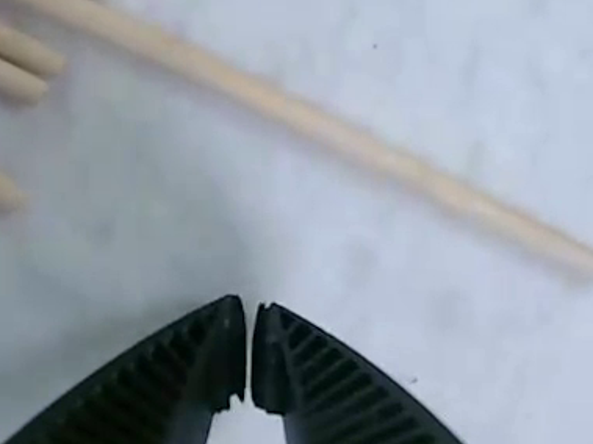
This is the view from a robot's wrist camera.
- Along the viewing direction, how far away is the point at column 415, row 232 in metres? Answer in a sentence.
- The scene depth at the point at column 415, row 232 is 0.159 m.
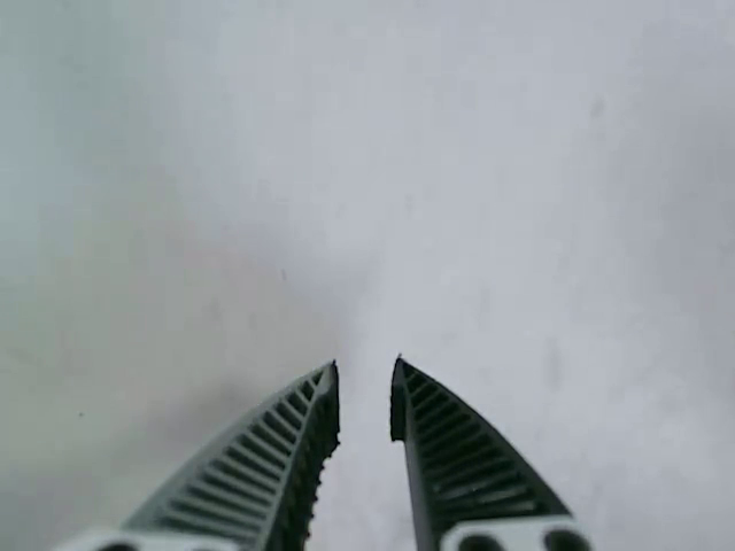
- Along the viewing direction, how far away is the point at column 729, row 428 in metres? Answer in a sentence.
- The scene depth at the point at column 729, row 428 is 0.148 m.
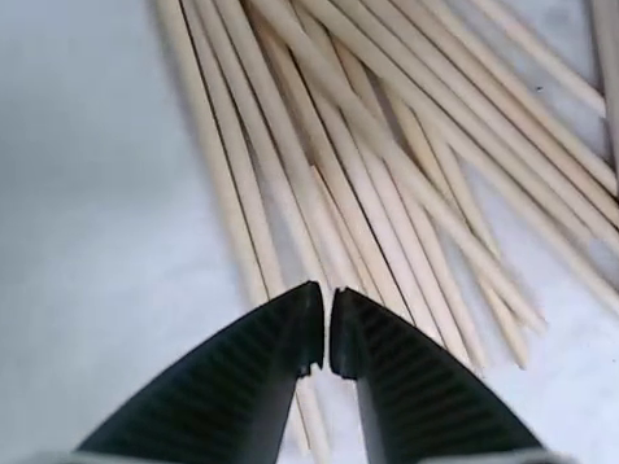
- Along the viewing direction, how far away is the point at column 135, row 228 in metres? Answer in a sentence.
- The scene depth at the point at column 135, row 228 is 0.160 m.
